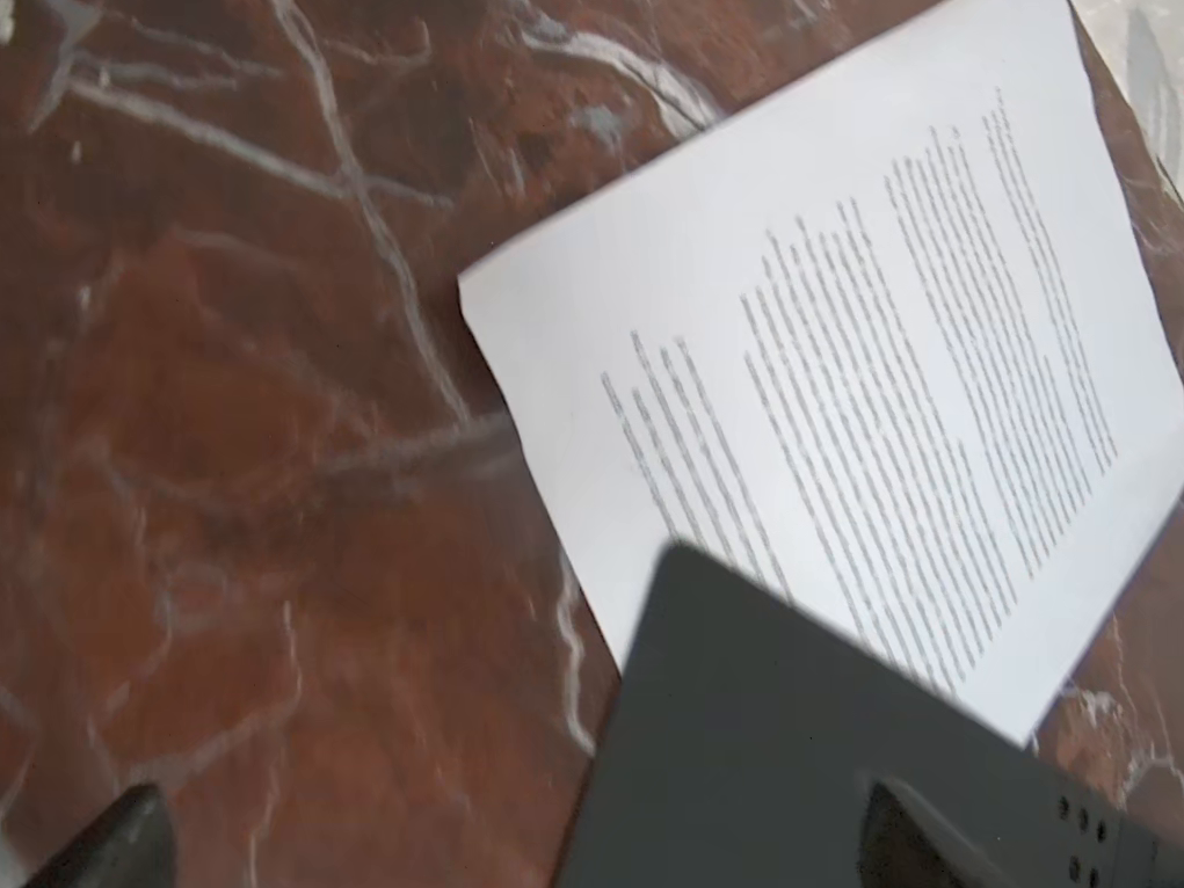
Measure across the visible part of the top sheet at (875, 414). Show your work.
Physical span ≈ 20.8 cm
Edge pixels: (744, 113), (1016, 739)
Span in pixels = √((1016 - 744)² + (739 - 113)²) = 683 px
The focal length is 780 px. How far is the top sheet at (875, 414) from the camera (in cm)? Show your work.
Distance = focal length · physical span / span in pixels = 780 · 20.8 / 683 = 23.8 cm
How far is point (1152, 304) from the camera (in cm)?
33.1
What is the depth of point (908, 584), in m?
0.236
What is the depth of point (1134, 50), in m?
0.355
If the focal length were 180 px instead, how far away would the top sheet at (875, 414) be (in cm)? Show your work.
Distance = focal length · physical span / span in pixels = 180 · 20.8 / 683 = 5.5 cm
